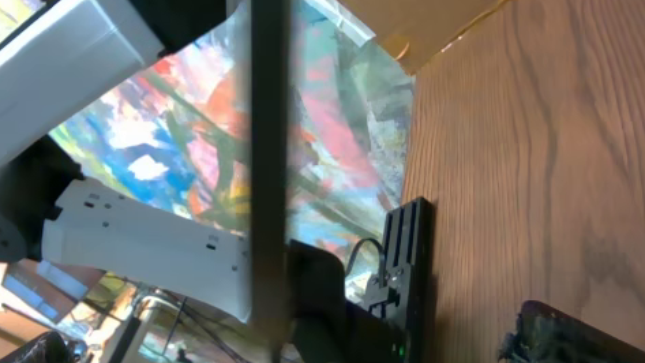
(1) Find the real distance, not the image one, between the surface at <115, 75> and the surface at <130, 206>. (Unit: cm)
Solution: 14.8 cm
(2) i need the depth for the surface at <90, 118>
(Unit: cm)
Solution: 115.7 cm
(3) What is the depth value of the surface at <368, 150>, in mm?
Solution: 1034 mm
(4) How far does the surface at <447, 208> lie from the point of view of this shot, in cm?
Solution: 53.9 cm
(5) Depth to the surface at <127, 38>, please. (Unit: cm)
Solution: 23.3 cm
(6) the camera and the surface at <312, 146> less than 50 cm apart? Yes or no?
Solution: no
